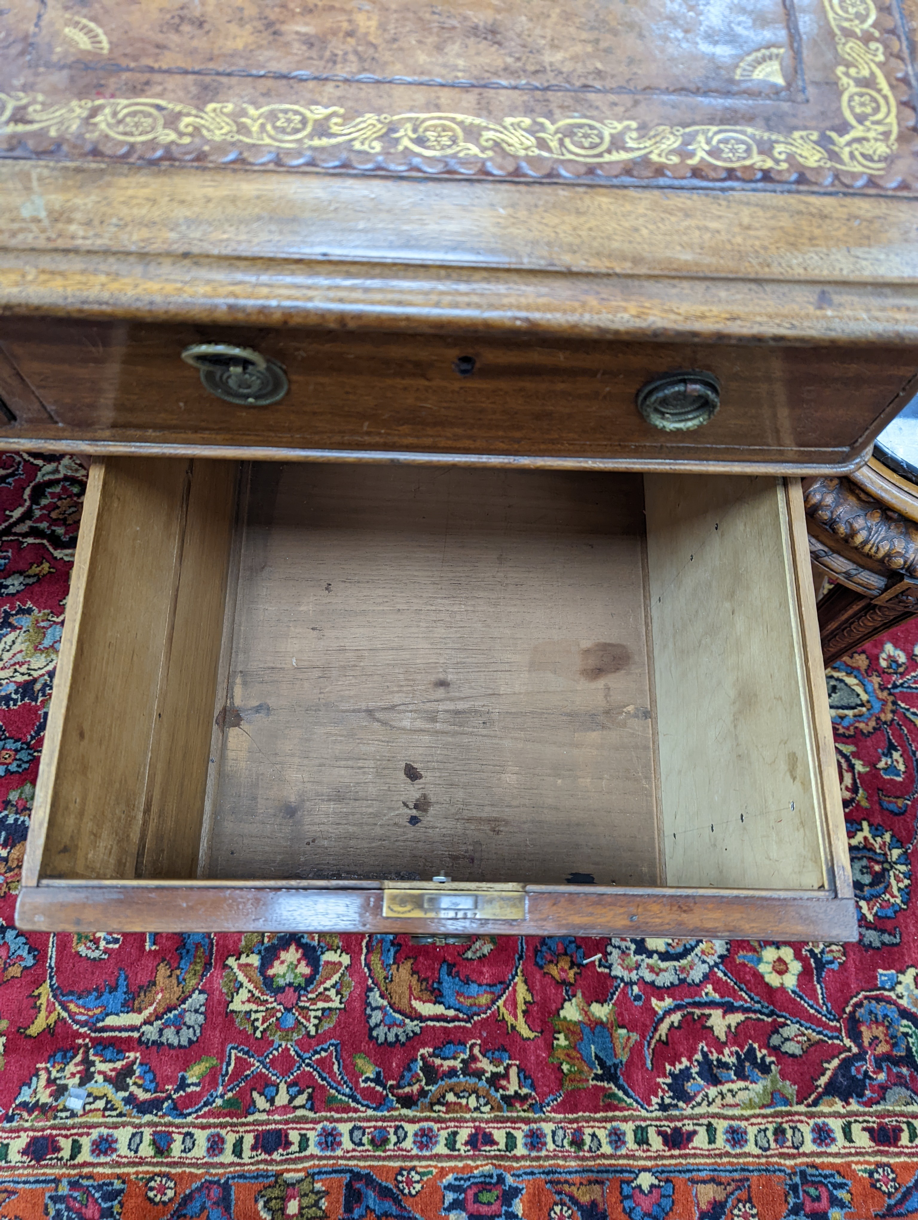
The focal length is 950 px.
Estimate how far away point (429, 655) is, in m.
0.590
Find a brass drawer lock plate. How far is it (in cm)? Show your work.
Position in the image: (454, 904)
Opposite edges: (383, 903), (524, 904)
Size in pixels = √((524 − 383)² + (904 − 903)²) = 141 px
True size ≈ 5.6 cm
Depth = focal length × true size / size in pixels = 950 × 5.6 / 141 = 37.7 cm
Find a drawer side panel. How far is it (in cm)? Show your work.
Position in the image: (729, 688)
Opposite edges: (707, 480), (751, 886)
Size in pixels = √((751 − 707)² + (886 − 480)²) = 408 px
True size ≈ 21.0 cm
Depth = focal length × true size / size in pixels = 950 × 21.0 / 408 = 48.9 cm
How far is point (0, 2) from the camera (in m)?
0.372
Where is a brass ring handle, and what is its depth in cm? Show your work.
Position in the image: (238, 373)
Opposite edges: (182, 353), (285, 392)
Size in pixels = √((285 − 182)² + (392 − 353)²) = 110 px
True size ≈ 4.3 cm
Depth = focal length × true size / size in pixels = 950 × 4.3 / 110 = 37.1 cm
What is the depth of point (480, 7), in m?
0.378
